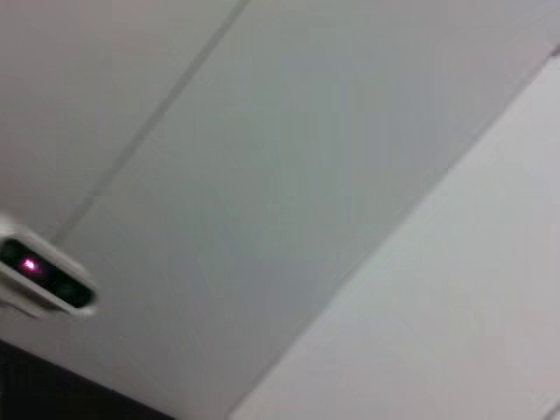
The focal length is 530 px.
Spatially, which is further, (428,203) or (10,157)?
(428,203)

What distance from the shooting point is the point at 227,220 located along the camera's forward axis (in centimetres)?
76.4

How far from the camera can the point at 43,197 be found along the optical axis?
2.276 feet

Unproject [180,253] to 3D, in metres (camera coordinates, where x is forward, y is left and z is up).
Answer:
(0.768, 0.152, -0.061)

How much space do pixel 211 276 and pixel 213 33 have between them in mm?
347

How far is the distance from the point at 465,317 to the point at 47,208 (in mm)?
559

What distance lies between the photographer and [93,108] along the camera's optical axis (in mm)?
665

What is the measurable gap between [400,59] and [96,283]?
525mm

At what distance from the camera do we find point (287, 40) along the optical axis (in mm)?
679

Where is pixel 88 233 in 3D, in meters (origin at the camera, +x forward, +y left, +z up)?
(0.725, 0.268, -0.030)

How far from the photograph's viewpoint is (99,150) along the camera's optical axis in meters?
0.685

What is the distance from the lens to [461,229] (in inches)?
29.34

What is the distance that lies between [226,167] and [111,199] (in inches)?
6.24

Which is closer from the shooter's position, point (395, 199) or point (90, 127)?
point (90, 127)

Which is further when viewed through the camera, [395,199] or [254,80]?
[395,199]

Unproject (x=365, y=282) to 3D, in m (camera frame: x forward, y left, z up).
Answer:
(0.831, -0.125, -0.111)

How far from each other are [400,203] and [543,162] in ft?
0.670

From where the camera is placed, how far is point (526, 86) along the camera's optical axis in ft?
2.545

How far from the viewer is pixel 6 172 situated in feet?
2.209

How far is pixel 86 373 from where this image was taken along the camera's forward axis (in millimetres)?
813

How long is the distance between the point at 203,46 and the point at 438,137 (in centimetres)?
36.1
